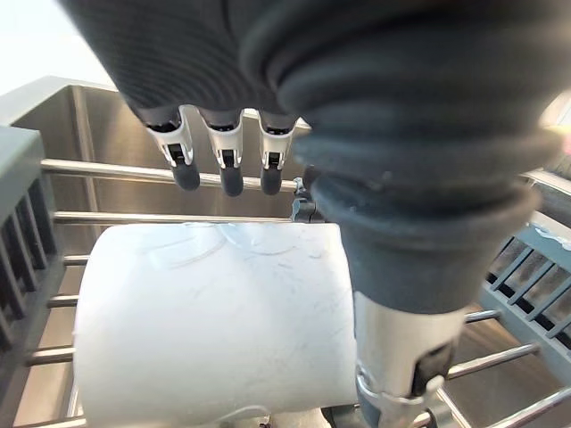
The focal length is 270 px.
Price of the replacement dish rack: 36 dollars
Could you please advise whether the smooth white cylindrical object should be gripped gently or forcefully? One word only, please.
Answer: Gently
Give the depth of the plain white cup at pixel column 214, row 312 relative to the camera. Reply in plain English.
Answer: In this image, the depth of the plain white cup at pixel column 214, row 312 is roughly 0.089 m.
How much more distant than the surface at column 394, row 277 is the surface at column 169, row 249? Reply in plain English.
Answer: The range offset of the surface at column 169, row 249 beyond the surface at column 394, row 277 is 0.036 m.
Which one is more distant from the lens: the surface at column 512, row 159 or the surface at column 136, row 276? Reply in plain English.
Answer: In terms of distance to the camera, between the surface at column 512, row 159 and the surface at column 136, row 276 the larger belongs to the surface at column 136, row 276.
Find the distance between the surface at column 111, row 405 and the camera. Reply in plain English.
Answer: The camera sees the surface at column 111, row 405 at a depth of 0.090 m.
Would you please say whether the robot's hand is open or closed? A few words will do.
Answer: The hand is open.
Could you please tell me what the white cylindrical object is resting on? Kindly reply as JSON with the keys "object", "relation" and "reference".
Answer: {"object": "white cylindrical object", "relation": "on", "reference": "metal rack"}
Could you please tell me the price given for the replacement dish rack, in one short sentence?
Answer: The replacement dish rack is priced at 36 dollars.
